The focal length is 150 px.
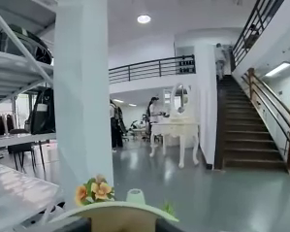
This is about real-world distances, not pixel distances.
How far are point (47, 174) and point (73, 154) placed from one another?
207.0cm

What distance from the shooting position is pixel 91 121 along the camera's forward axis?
71.1 cm

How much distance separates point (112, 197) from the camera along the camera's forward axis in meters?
0.37

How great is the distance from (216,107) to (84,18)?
221.5 cm

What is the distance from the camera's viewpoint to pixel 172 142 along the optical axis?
3.78 metres

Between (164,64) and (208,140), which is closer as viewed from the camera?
(208,140)

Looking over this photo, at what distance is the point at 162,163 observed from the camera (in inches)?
104.67

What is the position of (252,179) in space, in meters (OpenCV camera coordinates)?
(1.593, 0.837, 1.775)

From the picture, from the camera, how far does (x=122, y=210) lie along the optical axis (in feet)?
0.59

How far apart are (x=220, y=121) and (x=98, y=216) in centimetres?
247.1

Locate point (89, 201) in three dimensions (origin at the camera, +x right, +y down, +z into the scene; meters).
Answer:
(-0.141, 0.218, 0.317)

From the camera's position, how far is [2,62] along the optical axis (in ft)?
1.82

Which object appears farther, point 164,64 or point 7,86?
point 164,64

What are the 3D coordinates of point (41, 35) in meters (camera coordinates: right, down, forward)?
(-0.792, -0.690, 0.971)

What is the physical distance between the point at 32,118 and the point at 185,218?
56.41 inches

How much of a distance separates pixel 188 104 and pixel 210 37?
400.8cm

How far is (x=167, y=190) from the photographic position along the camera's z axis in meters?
1.64

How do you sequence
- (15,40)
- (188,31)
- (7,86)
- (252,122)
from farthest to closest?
(188,31)
(252,122)
(7,86)
(15,40)

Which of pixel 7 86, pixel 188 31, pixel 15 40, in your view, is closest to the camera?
pixel 15 40

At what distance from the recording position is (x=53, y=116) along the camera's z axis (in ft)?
2.63

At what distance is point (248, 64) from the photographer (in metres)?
4.00

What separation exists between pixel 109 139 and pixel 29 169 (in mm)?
2571

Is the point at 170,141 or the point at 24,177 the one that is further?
the point at 170,141
